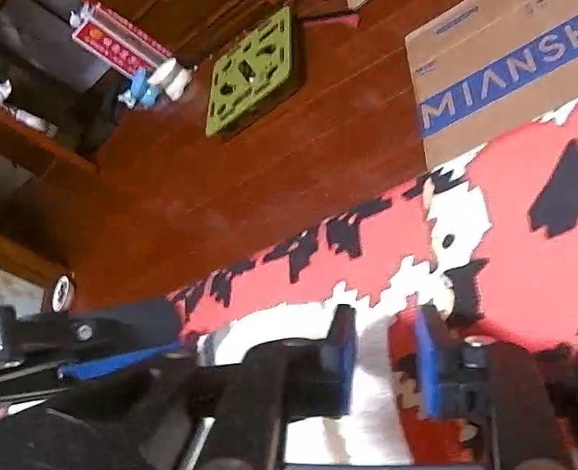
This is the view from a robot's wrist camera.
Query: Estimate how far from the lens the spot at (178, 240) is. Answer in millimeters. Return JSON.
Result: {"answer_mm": 1284}
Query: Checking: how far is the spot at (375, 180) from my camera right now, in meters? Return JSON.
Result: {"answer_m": 0.904}
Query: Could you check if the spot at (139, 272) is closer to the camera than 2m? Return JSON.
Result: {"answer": true}
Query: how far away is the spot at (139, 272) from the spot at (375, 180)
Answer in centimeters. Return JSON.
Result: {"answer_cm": 73.0}
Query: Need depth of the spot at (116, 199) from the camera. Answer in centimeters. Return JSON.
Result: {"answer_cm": 164.1}
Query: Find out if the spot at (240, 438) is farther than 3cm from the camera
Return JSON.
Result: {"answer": true}
